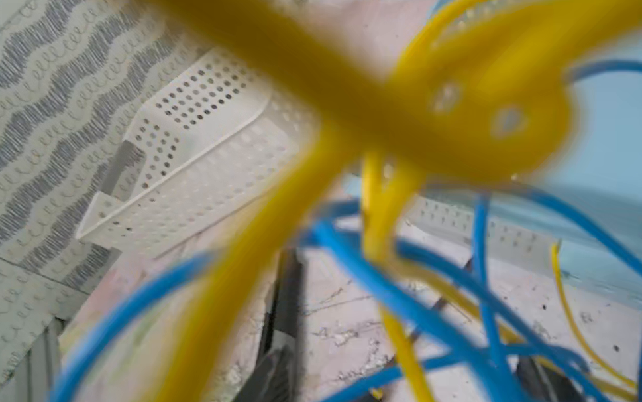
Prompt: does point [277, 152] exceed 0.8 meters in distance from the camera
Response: no

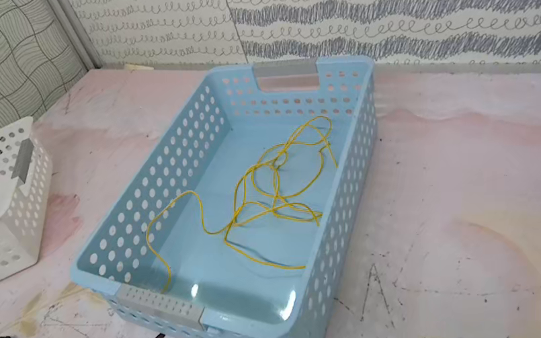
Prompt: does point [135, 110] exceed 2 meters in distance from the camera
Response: no

